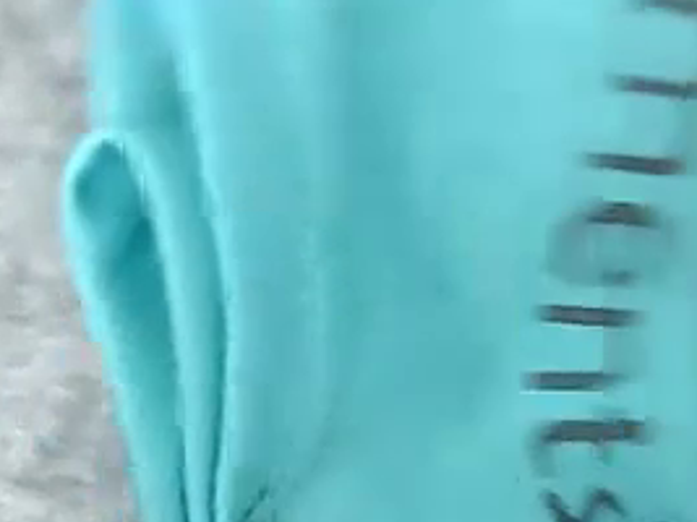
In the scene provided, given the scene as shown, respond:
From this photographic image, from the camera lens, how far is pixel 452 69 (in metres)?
0.145

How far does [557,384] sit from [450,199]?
0.026 m

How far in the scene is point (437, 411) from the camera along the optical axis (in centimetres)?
14.8

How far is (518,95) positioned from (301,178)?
0.028 m

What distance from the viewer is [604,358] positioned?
0.148 m

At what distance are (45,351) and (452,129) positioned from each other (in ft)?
0.195

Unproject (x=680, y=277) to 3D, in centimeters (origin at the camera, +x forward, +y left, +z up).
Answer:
(14.8, -4.0, -0.2)

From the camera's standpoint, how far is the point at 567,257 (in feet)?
0.485

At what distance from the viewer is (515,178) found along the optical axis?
0.147 meters

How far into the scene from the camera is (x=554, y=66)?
145 millimetres

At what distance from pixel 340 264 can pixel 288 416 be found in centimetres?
1.9

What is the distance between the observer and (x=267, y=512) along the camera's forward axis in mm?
142

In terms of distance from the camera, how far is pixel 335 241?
0.143 metres

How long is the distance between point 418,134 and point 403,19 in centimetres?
1.3

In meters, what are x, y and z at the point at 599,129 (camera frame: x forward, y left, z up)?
(0.146, -0.029, 0.015)

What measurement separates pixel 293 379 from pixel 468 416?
0.077ft

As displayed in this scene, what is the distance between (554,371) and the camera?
14.8cm

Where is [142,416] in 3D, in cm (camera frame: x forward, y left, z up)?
(13.7, 2.4, -1.8)
